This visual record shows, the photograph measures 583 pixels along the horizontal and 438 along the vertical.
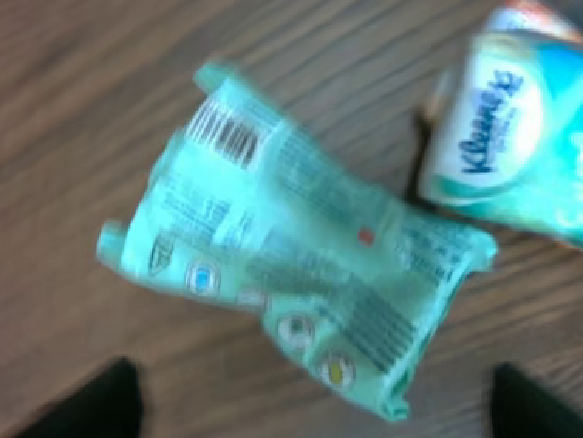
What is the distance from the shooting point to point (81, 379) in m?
0.201

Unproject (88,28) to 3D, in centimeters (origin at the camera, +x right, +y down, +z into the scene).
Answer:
(-7.8, -7.3, 19.6)

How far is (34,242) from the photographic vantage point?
201mm

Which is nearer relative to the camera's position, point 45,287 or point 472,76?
point 472,76

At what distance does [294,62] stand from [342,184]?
0.051 m

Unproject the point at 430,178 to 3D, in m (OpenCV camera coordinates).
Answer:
(0.042, -0.012, 0.148)

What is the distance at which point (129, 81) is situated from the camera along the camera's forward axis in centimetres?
19.5

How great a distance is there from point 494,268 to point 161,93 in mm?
143

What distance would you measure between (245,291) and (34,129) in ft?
0.346

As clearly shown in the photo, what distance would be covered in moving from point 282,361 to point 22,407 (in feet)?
0.338

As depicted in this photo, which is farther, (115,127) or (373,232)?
(115,127)

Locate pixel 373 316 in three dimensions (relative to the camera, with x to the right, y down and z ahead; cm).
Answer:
(2.7, 3.2, 16.5)

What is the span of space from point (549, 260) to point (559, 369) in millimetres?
41

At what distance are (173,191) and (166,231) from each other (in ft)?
0.046

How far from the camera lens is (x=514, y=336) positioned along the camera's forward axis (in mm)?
186

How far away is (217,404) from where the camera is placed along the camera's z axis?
0.645 ft

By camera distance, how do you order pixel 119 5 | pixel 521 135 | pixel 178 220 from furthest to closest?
pixel 119 5 > pixel 178 220 > pixel 521 135

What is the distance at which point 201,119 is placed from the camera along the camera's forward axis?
0.583ft

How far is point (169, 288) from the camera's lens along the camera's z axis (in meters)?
0.197

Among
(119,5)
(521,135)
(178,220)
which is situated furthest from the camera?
(119,5)

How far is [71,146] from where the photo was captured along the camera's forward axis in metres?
0.198

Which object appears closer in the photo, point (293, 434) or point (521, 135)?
point (521, 135)

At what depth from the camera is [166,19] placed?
0.633 ft
